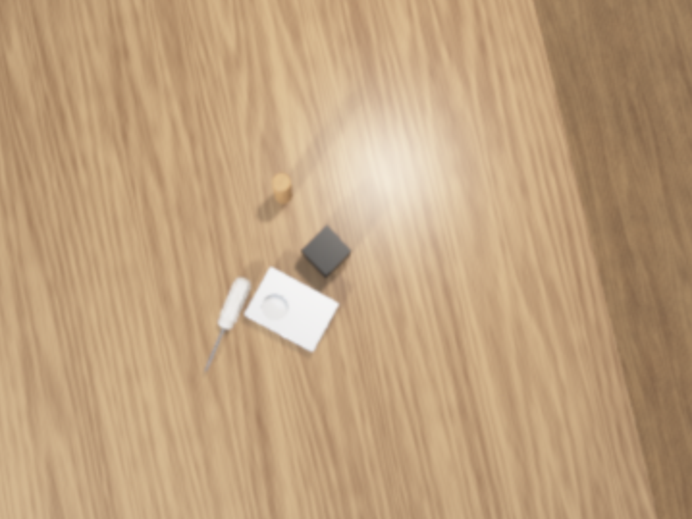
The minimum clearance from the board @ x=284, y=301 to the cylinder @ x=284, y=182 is 70 millimeters.
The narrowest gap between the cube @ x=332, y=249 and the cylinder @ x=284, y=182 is 49 millimeters.
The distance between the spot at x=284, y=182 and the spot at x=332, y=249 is 86 millimeters.
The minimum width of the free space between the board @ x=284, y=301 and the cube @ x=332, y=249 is 17 millimeters.
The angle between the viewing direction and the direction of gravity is 8 degrees.
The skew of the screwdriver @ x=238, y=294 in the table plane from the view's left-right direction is 68 degrees.
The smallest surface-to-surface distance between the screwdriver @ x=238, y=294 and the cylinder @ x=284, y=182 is 90 millimeters.
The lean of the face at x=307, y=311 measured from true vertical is 90 degrees.
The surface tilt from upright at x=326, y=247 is 90 degrees.
